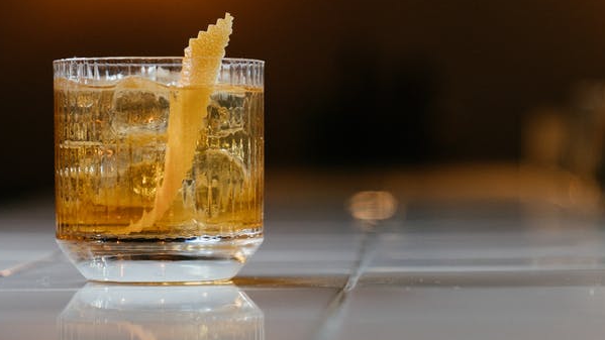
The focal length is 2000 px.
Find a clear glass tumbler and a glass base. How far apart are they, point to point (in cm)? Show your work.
Clear glass tumbler: pixel (158, 168), depth ~ 82.6 cm
Glass base: pixel (160, 259), depth ~ 82.4 cm
Gap in the image plane ~ 3.7 cm
Depth gap = 82.6 - 82.4 = 0.2 cm
Total distance = sqrt(gap in the image plane**2 + depth gap**2) = sqrt(3.7**2 + 0.2**2) = 3.7 cm
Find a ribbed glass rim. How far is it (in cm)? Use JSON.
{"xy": [154, 71], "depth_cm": 83.1}
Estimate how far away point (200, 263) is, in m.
0.83
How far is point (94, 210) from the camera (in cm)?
82.8
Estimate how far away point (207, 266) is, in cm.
83.5
